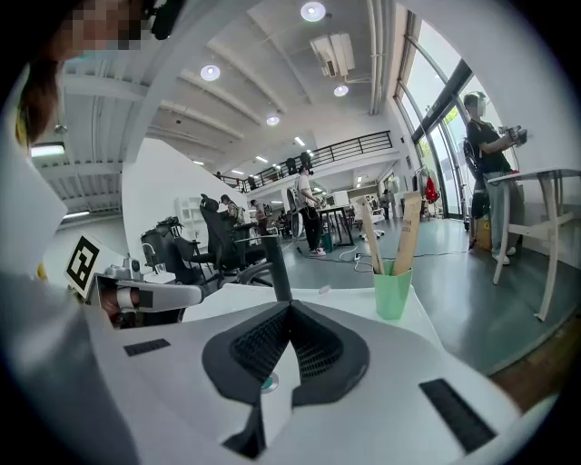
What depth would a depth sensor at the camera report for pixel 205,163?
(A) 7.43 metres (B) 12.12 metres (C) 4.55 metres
(A)
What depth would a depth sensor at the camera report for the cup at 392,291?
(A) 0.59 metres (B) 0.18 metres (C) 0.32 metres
(B)
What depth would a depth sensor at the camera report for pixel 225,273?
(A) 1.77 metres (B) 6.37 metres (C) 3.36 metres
(A)
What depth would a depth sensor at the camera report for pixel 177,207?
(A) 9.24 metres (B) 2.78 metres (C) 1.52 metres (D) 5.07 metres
(B)
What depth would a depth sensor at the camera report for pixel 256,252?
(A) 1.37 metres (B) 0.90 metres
(A)
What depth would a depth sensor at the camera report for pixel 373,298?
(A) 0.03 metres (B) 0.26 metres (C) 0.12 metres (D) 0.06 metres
(B)
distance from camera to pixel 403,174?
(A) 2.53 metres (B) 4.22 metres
(B)
